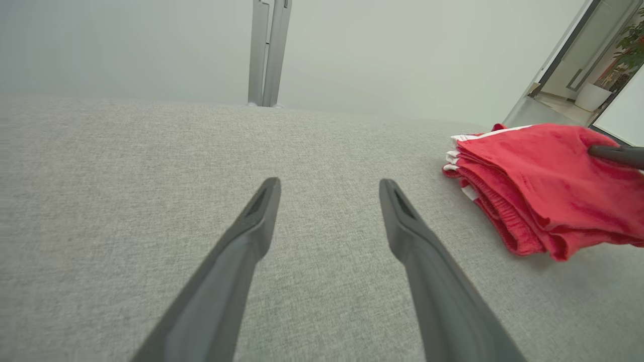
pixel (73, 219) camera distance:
14.4 centimeters
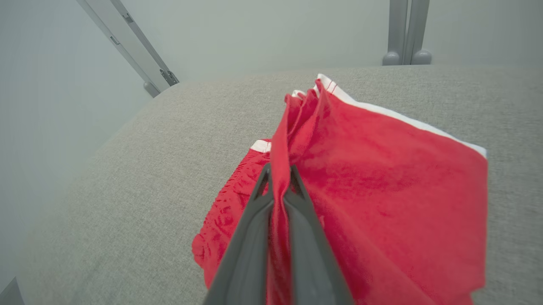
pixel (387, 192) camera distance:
14.5 centimeters
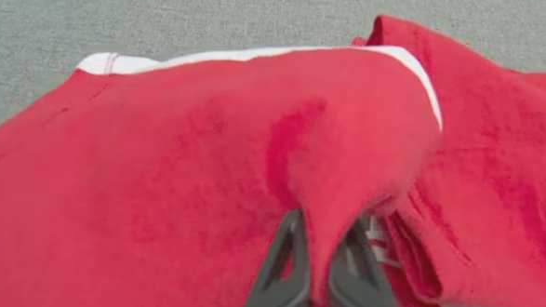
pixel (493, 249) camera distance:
15.7 centimeters
